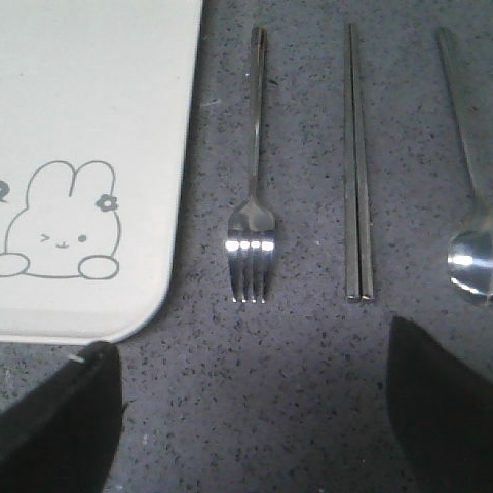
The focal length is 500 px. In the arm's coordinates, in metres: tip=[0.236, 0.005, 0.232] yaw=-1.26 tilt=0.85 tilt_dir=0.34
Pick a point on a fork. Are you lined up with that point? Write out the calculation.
Fork: pixel (252, 223)
Going straight down, the gripper lands at: (268, 438)
Error right in the image ≈ -0.006 m
Error up in the image ≈ 0.105 m
Image right, in the arm's axes = (cos(yaw), sin(yaw)) = (cos(-1.26), sin(-1.26)) = (0.306, -0.952)
Image up, in the arm's axes = (-sin(yaw), cos(yaw)) = (0.952, 0.306)
Move = error right × image right + error up × image up = -0.006 × (0.306, -0.952) + 0.105 × (0.952, 0.306) = (0.098, 0.038) m
Target = tip + move = (0.236, 0.005) + (0.098, 0.038) = (0.334, 0.043) m
Distance to move = √(0.098² + 0.038²) = 0.105 m
Lined up (within 0.02 m)? 0.105 ≥ 0.02, so no
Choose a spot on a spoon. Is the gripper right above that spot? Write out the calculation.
Spoon: pixel (487, 252)
Going straight down, the gripper lands at: (268, 438)
Error right in the image ≈ 0.114 m
Error up in the image ≈ 0.086 m
Image right, in the arm's axes = (cos(yaw), sin(yaw)) = (cos(-1.26), sin(-1.26)) = (0.306, -0.952)
Image up, in the arm's axes = (-sin(yaw), cos(yaw)) = (0.952, 0.306)
Move = error right × image right + error up × image up = 0.114 × (0.306, -0.952) + 0.086 × (0.952, 0.306) = (0.117, -0.082) m
Target = tip + move = (0.236, 0.005) + (0.117, -0.082) = (0.353, -0.077) m
Distance to move = √(0.117² + (-0.082)²) = 0.143 m
Lined up (within 0.02 m)? 0.143 ≥ 0.02, so no
